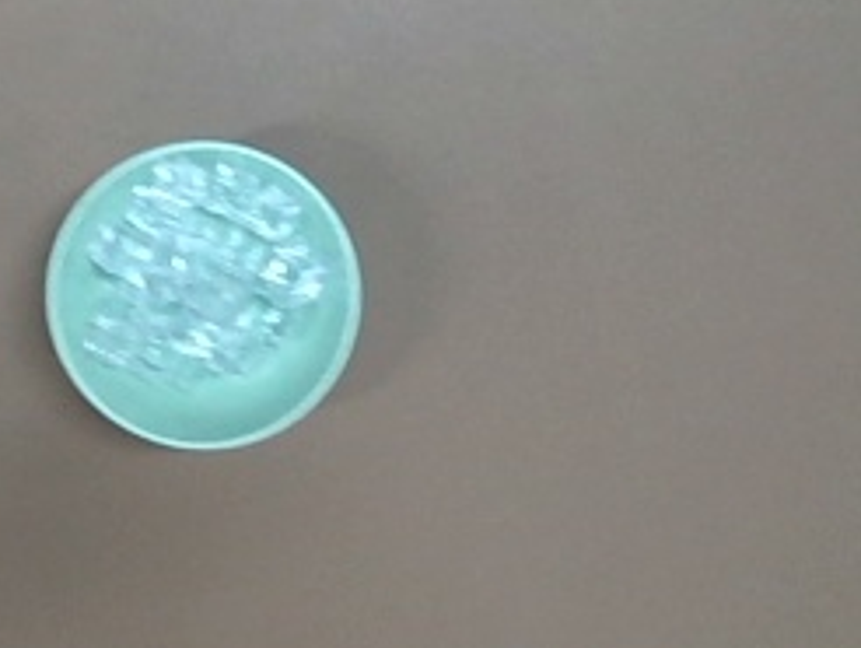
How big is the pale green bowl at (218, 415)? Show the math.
Physical size ≈ 13.8 cm
Edges: (47, 295), (358, 295)
Size in the image = 358 - 47 = 311 px
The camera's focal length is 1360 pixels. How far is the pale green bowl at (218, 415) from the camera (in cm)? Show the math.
Depth = focal length · physical size / size in the image = 1360 · 13.8 / 311 = 60.3 cm
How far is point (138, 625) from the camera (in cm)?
65.4
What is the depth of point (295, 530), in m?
0.652
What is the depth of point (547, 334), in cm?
64.8
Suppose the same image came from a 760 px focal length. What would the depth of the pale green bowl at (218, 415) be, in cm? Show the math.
Depth = focal length · physical size / size in the image = 760 · 13.8 / 311 = 33.7 cm
